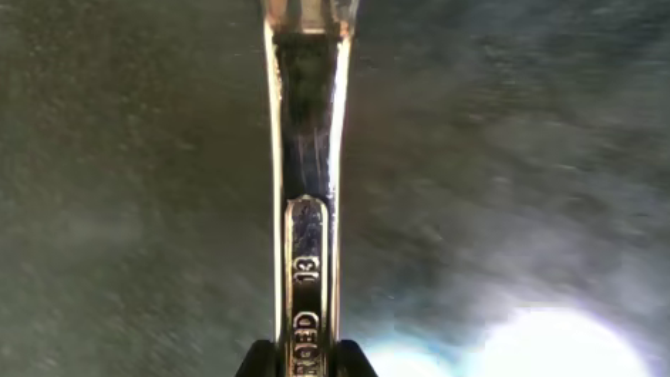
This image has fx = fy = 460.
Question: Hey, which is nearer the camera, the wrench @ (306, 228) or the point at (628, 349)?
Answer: The wrench @ (306, 228)

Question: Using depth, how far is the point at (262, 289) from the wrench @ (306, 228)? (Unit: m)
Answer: 0.22 m

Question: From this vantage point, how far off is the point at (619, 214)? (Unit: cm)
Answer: 27 cm

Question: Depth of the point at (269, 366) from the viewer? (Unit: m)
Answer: 0.08 m

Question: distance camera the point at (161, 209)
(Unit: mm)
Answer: 305 mm

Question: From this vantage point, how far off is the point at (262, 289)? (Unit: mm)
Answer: 289 mm

